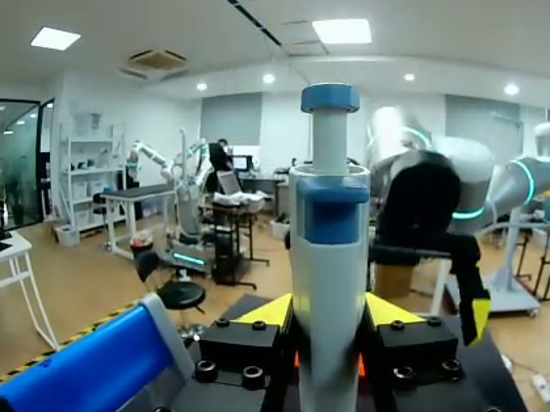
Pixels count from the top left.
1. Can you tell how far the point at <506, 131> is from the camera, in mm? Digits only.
3505
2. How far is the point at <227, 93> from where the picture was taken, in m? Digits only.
5.647
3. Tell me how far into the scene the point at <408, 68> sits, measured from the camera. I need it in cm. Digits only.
329.4
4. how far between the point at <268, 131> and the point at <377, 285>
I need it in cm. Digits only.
416.9
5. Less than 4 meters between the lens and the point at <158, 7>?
Yes.
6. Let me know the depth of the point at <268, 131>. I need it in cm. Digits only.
560.8
